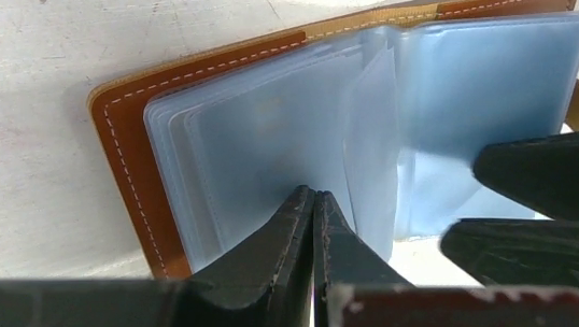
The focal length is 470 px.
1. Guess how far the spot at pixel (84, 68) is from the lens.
About 10.9cm
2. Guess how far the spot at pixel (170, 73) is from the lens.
About 11.7cm
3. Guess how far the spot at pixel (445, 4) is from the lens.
About 14.3cm
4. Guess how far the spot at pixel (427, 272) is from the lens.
About 24.3cm
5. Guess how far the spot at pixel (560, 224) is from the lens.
About 11.7cm
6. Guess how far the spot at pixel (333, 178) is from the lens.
About 15.0cm
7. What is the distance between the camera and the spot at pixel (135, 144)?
About 12.2cm
